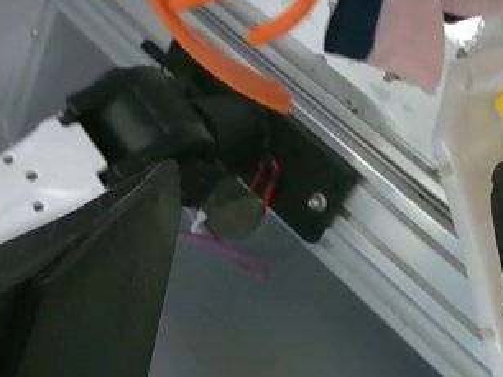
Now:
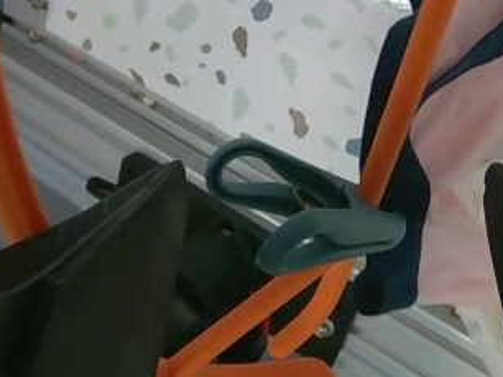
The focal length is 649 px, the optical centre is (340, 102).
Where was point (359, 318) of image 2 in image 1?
[349, 201]
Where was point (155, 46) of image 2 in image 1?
out of view
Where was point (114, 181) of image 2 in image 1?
[163, 54]
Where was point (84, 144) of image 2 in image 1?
[145, 17]
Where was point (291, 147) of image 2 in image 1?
hidden
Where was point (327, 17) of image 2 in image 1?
out of view
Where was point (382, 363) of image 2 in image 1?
[361, 245]
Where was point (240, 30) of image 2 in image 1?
out of view
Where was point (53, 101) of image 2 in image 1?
out of view
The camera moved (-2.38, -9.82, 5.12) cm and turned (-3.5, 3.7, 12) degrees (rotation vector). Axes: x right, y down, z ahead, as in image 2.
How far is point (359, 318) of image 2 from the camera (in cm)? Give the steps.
Match in image 1: (349, 201)
Lens distortion: small
Corrected for the turn = (349, 201) rotated by (3.5, -3.7, -12) degrees = (324, 161)
Parallax in y = 161 - 318 = -157 px
Pixels from centre = 161 - 102 = 59 px
Depth = (focal length · move down - pixels from centre · move ahead) / parallax = (649 · (-9.82) - 59 · 5.12) / (-157) = (-6373.18 - 302.08) / (-157) = -6675.26 / (-157) = 42.5 cm
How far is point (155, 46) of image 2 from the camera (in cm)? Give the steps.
Match in image 1: out of view, so can't triangulate
Depth ≈ 44.0 cm
